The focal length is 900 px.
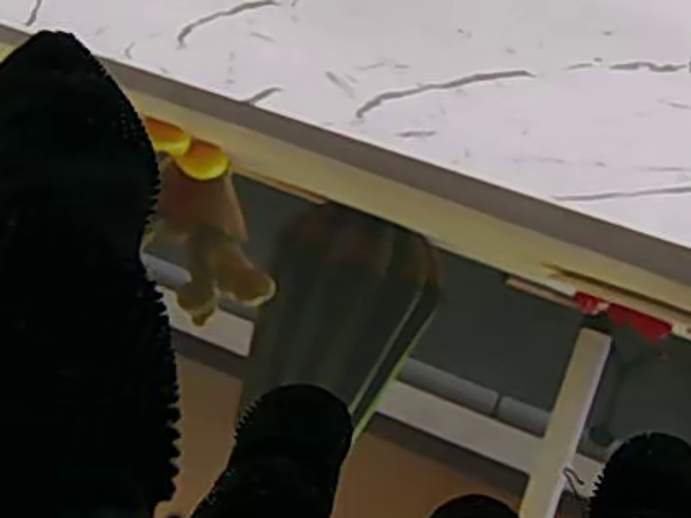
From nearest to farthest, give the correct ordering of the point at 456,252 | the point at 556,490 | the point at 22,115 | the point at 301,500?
the point at 22,115 < the point at 301,500 < the point at 556,490 < the point at 456,252

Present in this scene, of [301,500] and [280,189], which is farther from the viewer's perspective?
[280,189]

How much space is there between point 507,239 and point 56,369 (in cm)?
60.0

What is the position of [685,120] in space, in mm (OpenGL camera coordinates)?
(106, 43, -272)

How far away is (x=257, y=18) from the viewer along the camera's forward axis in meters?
0.339

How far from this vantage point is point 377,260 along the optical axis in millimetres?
674

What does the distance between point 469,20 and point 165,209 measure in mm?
477

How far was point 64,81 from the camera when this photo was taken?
0.086 m

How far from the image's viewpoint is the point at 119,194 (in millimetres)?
81

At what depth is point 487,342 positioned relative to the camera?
0.648m

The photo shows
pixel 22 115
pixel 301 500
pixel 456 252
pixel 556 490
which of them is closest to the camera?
pixel 22 115

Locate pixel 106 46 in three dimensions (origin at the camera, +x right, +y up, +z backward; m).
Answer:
(-0.123, 0.110, -0.462)

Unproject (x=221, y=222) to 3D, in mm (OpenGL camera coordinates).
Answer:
(-95, 29, -701)

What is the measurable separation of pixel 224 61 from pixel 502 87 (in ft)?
0.499

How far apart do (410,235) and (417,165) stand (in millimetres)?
55

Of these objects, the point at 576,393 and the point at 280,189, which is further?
the point at 280,189

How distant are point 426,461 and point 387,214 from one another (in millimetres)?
181

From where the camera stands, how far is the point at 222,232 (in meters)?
0.700

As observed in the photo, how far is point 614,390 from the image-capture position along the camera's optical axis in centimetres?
62.5

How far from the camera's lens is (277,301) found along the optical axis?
26.77 inches

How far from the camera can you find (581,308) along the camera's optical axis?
64.5cm

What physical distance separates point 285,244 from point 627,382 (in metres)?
0.268
